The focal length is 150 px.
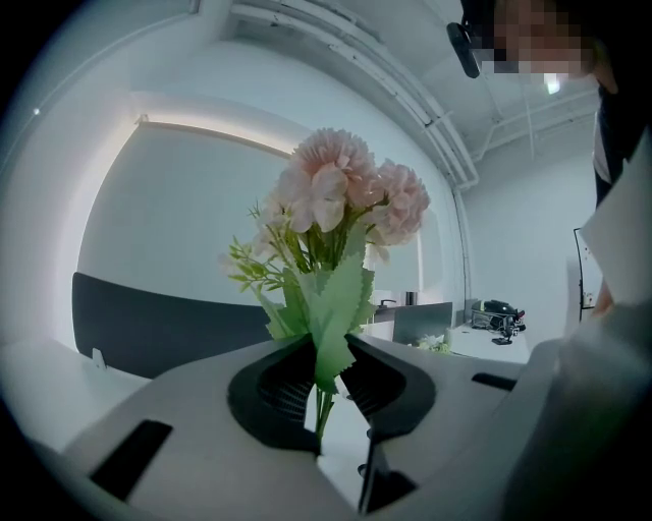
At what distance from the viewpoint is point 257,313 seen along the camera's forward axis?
0.363 m

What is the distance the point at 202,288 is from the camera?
17.00 inches

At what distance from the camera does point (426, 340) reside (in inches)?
20.65

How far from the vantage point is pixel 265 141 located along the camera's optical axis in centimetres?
60.4

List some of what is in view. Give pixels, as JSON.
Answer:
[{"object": "blooms", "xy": [341, 193]}, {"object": "stems", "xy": [322, 399]}]

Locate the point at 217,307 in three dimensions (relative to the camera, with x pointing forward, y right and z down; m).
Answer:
(0.317, -0.261, 0.113)

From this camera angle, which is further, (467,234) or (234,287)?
(467,234)

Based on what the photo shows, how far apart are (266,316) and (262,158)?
66.6cm

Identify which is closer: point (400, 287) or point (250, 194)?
point (250, 194)

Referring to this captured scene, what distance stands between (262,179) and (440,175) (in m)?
2.282

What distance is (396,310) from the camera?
621mm

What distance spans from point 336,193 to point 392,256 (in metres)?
1.039

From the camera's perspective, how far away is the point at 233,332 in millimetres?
329

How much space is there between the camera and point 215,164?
0.483 meters

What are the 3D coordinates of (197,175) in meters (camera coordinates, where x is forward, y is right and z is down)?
(0.444, -0.498, -0.332)

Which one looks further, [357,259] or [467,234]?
[467,234]

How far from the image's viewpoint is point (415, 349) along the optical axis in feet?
0.235
